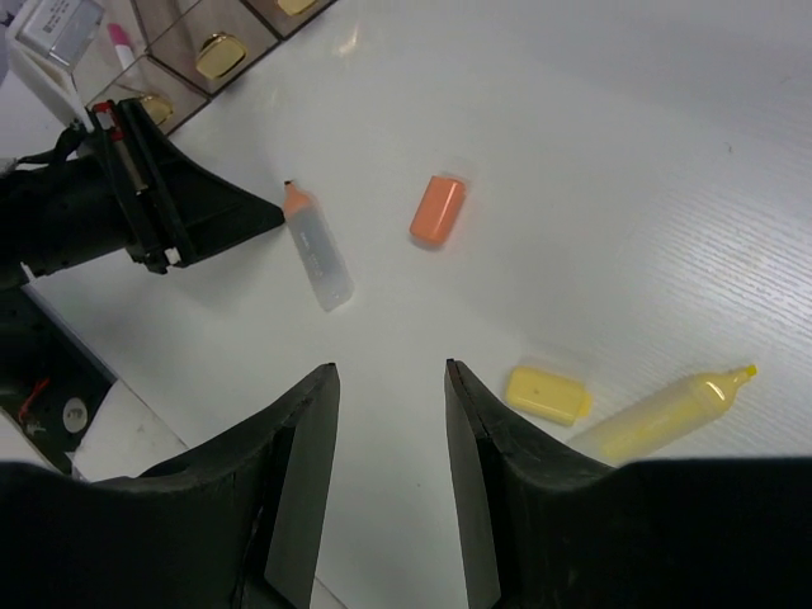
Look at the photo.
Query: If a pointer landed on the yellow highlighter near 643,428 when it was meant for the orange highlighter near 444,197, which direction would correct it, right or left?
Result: left
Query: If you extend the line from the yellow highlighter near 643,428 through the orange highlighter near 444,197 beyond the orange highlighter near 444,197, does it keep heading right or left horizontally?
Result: left
